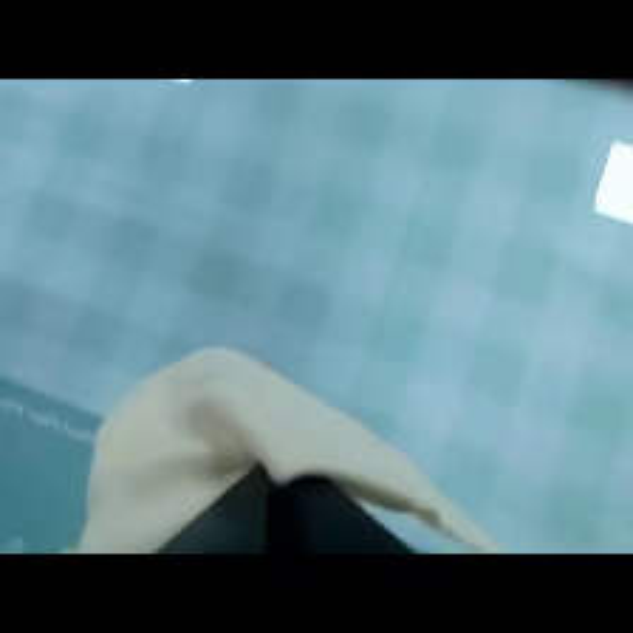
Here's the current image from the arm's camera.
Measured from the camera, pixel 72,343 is 0.380 m away.
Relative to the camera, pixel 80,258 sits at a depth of 0.389 m.
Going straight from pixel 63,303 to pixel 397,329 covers 0.198 m.
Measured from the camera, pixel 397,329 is 0.378 m away.
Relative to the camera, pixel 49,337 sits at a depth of 0.382 m.
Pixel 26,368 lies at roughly 0.379 m from the camera.
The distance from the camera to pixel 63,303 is 0.385 m.
